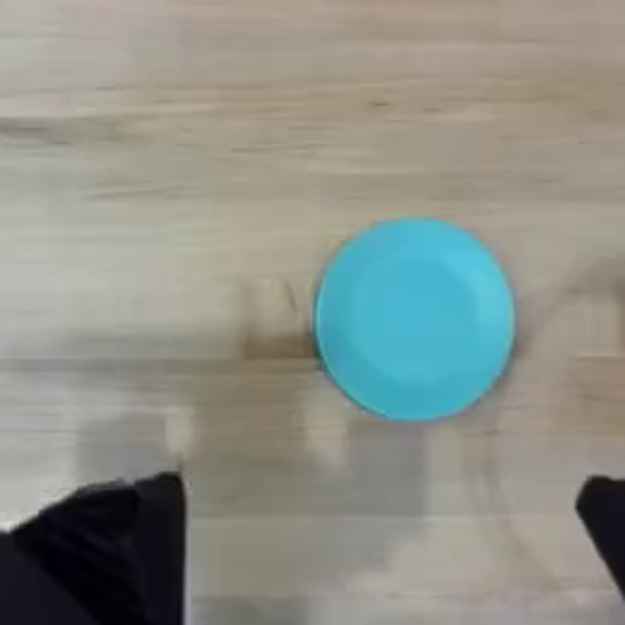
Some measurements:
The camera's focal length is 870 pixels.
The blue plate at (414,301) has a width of 0.113m.
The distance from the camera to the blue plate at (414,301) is 0.503m.
